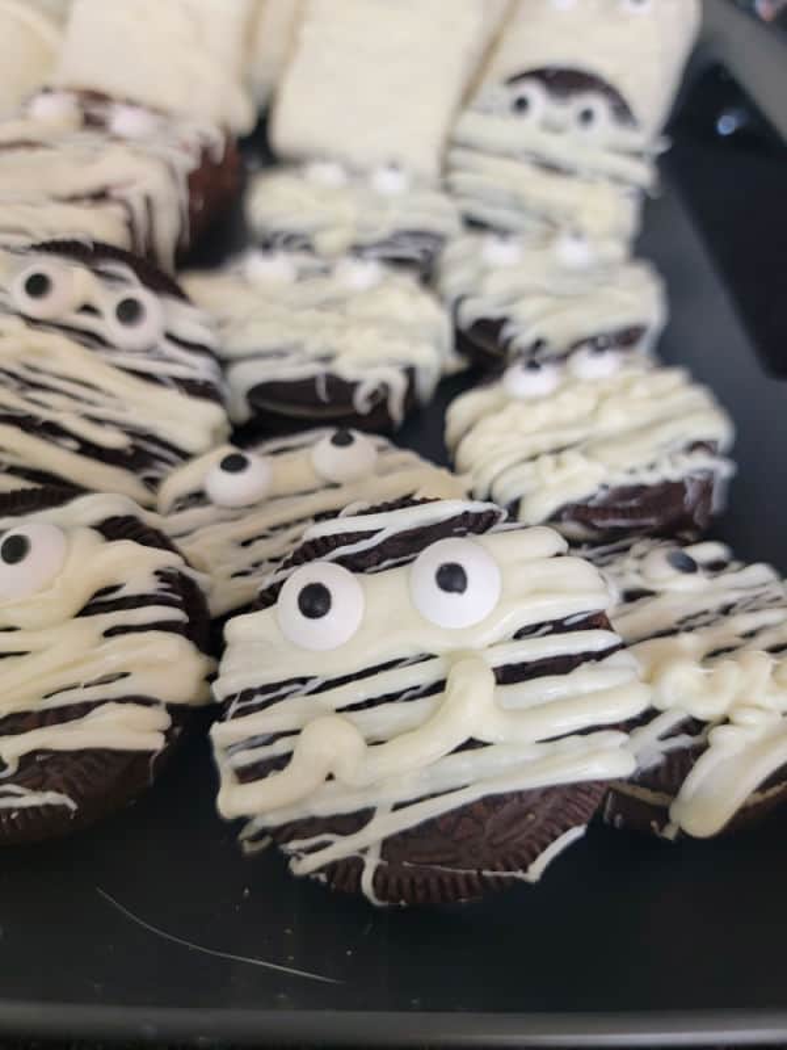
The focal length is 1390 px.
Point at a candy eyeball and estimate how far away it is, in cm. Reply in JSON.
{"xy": [455, 583], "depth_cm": 14.8}
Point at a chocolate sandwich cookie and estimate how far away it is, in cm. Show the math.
Position in the image: (425, 705)
Edge pixels: (221, 803), (606, 618)
Apparent size = √((606 − 221)² + (803 − 618)²) = 427 px
Actual size ≈ 4.7 cm
Depth = focal length × actual size ÷ apparent size = 1390 × 4.7 ÷ 427 = 15.3 cm
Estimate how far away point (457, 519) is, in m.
0.161
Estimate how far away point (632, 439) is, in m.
0.200
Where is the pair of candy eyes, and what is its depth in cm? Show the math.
Position in the image: (430, 583)
Edge pixels: (276, 614), (501, 578)
Apparent size = √((501 − 276)² + (614 − 578)²) = 228 px
Actual size ≈ 2.5 cm
Depth = focal length × actual size ÷ apparent size = 1390 × 2.5 ÷ 228 = 15.2 cm
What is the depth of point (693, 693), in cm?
16.1
